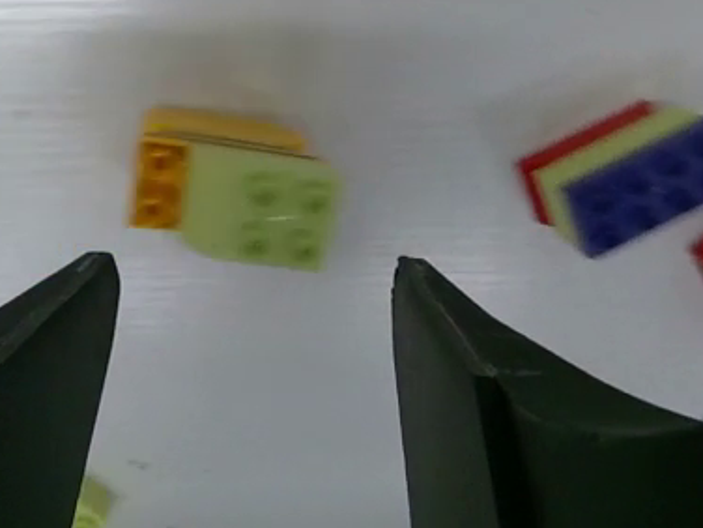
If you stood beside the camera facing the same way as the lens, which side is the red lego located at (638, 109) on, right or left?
Right
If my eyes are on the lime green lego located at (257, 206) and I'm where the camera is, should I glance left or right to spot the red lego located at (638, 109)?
Right
